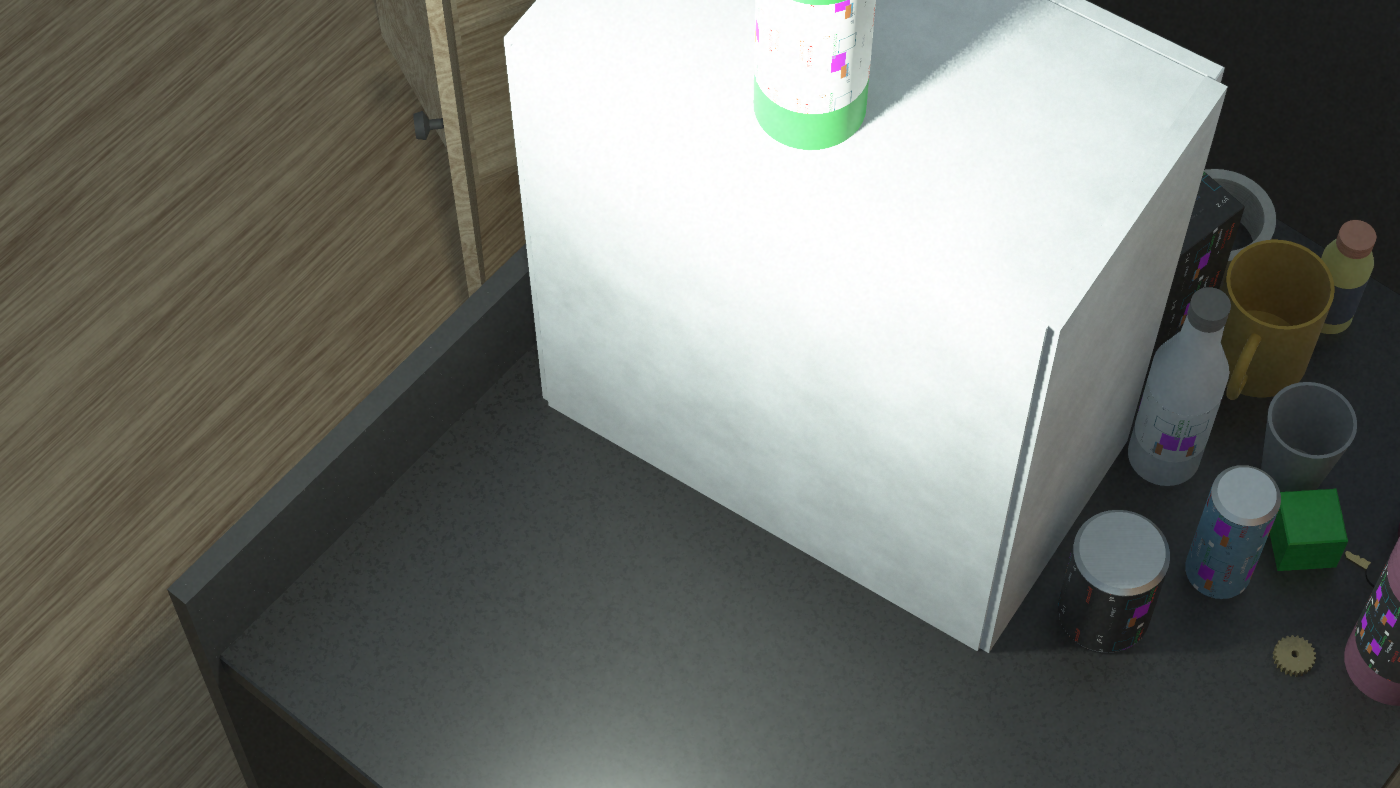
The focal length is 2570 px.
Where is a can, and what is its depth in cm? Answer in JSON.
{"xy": [1113, 580], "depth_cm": 195.3}
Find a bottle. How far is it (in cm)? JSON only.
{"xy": [1348, 272], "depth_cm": 211.9}
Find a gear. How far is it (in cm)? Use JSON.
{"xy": [1290, 661], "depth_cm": 203.1}
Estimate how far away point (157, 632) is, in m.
2.79
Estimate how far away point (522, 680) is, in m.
2.03
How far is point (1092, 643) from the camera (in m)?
2.03
